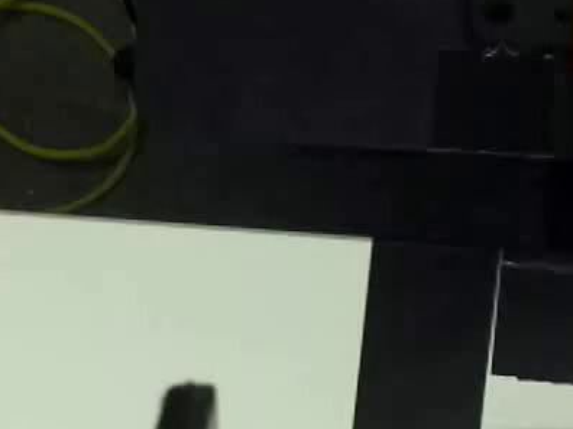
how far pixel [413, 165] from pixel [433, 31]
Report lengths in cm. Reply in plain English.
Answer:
My estimate is 9.9cm.
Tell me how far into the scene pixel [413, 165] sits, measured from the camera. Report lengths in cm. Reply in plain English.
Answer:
I'd say 53.6cm.
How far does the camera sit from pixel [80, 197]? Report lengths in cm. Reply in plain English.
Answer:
Approximately 134.6cm.
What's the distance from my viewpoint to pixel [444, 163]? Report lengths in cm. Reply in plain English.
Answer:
50.6cm from the camera.
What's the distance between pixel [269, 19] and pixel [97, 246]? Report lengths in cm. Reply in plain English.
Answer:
~12.2cm
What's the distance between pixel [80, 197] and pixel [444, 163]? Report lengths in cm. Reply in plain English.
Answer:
Roughly 90.5cm.
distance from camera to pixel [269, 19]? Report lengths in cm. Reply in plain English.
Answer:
It's roughly 46.0cm from the lens.
